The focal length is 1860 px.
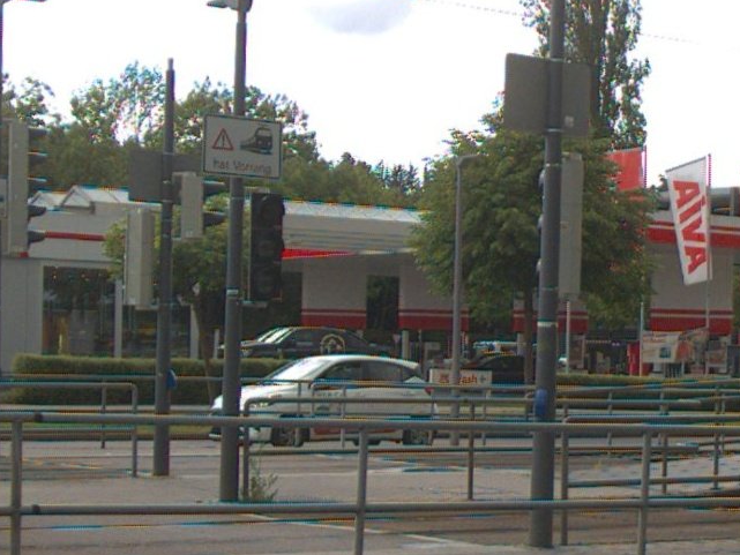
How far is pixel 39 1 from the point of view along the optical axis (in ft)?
75.1

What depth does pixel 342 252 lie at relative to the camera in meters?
72.4

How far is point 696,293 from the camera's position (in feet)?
217

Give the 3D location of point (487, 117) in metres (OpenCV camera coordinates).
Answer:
(2.82, -3.64, 44.39)

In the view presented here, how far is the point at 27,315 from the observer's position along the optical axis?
1941 inches

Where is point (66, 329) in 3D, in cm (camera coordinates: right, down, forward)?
(-931, 153, 5862)

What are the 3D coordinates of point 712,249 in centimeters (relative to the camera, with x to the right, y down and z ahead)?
(1030, -82, 5547)

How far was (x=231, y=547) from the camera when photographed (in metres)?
12.5

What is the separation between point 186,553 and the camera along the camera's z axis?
39.5ft

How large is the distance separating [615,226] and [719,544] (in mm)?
28854

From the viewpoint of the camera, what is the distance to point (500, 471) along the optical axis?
21.3 m

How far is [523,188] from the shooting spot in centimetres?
4216

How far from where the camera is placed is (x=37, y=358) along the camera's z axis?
49.4m
